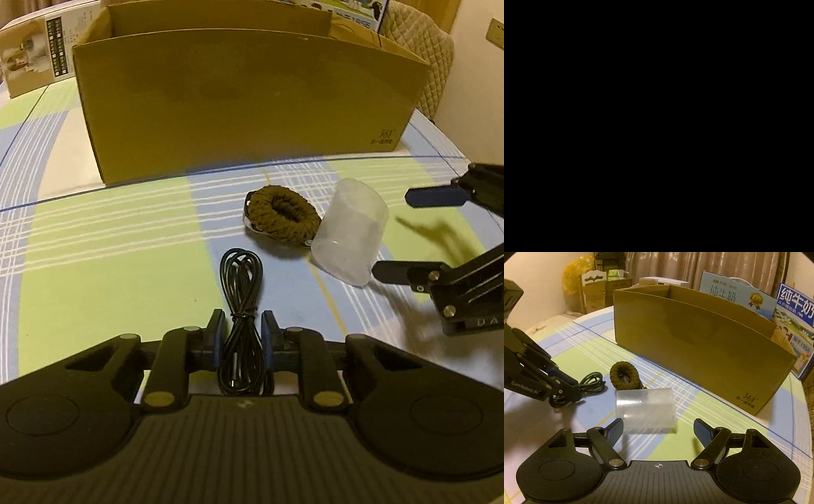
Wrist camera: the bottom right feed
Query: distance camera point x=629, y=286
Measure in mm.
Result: about 1135 mm
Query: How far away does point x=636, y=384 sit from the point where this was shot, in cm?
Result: about 19.7 cm
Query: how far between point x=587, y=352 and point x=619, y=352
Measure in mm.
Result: about 74 mm
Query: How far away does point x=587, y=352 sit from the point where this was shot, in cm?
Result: about 29.2 cm
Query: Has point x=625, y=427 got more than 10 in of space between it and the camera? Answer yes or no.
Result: no
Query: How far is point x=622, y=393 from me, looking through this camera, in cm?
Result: about 17.6 cm
